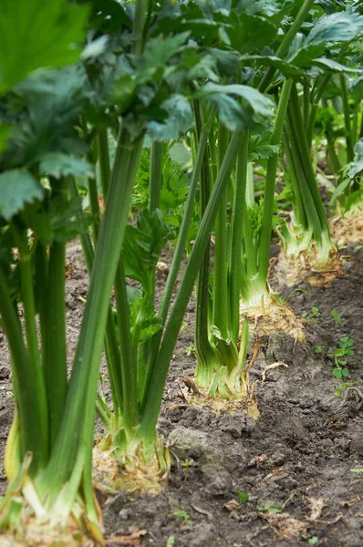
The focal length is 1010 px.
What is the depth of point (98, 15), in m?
0.960
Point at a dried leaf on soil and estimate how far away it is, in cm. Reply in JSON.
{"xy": [128, 537], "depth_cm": 98.5}
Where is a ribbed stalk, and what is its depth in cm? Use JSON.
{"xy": [93, 319], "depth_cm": 94.2}
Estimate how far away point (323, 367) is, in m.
1.490
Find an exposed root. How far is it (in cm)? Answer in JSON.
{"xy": [129, 470], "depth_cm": 104.2}
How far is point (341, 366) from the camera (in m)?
1.496
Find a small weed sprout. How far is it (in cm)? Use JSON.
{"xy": [342, 357], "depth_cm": 151.9}
